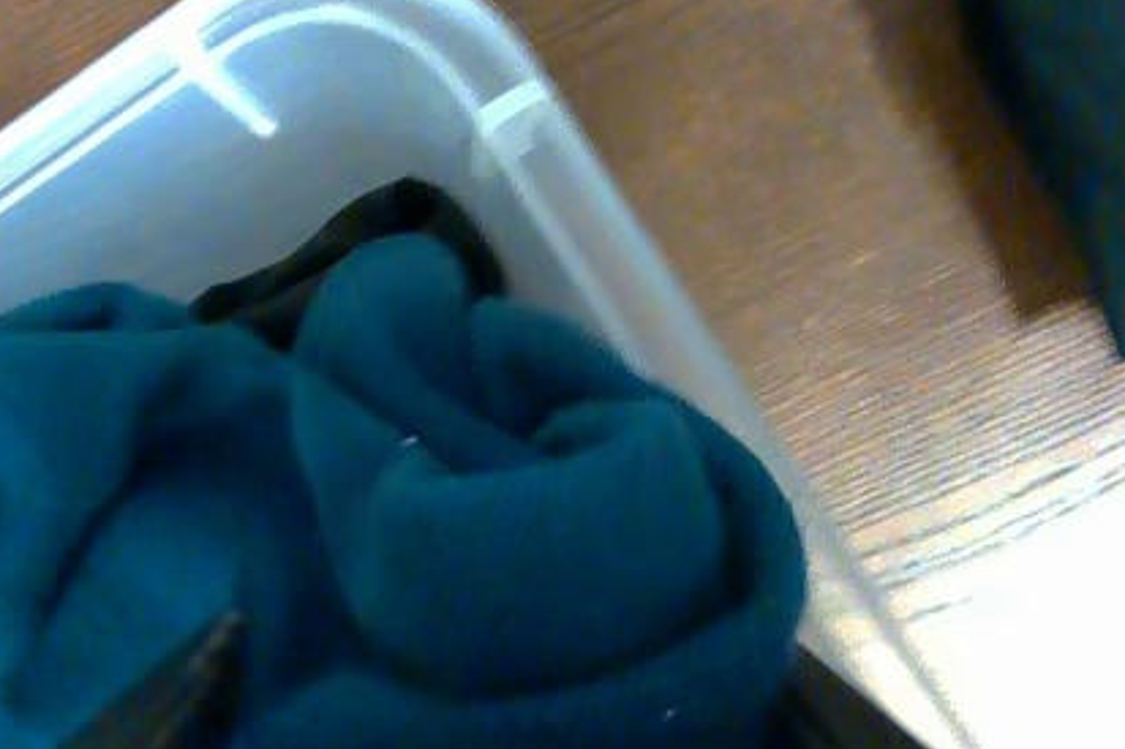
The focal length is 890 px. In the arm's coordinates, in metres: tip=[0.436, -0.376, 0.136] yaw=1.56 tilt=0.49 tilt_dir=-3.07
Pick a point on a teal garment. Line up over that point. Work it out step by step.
Teal garment: at (488, 535)
Spot straight below the gripper: (486, 655)
Error right in the picture ≈ 0.002 m
Error up in the picture ≈ 0.017 m
Picture right, in the arm's axes = (cos(yaw), sin(yaw)) = (cos(1.56), sin(1.56)) = (0.011, 1.000)
Picture up, in the arm's axes = (-sin(yaw), cos(yaw)) = (-1.000, 0.011)
Move = error right × picture right + error up × picture up = 0.002 × (0.011, 1.000) + 0.017 × (-1.000, 0.011) = (-0.017, 0.002) m
Goal = tip + move = (0.436, -0.376) + (-0.017, 0.002) = (0.419, -0.374) m
Length of the move = √((-0.017)² + 0.002²) = 0.017 m
Lined up to begin with (within 0.02 m)? 0.017 < 0.02, so yes
